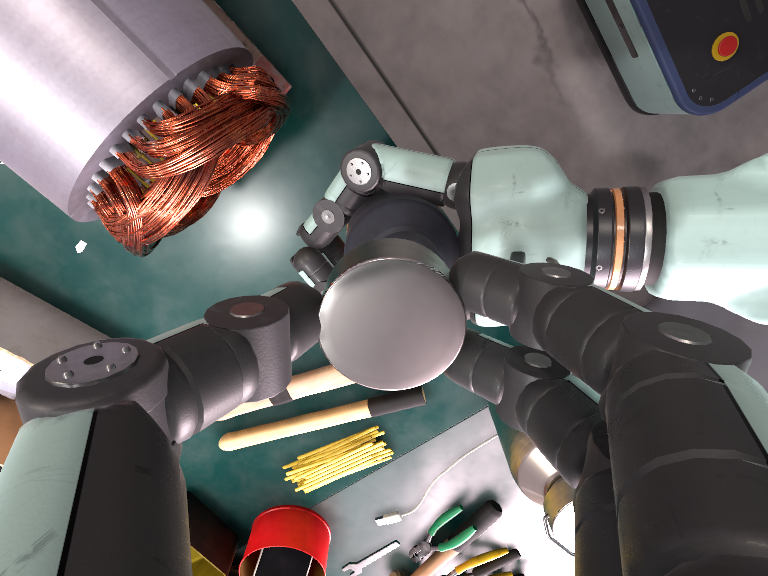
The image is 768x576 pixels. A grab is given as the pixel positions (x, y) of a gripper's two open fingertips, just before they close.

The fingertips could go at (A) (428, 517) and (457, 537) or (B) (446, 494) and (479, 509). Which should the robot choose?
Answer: A

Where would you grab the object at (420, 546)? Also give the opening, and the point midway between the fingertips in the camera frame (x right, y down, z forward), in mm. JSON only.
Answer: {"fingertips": [[428, 521], [479, 519]], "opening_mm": 68, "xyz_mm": [94, 312, 559]}

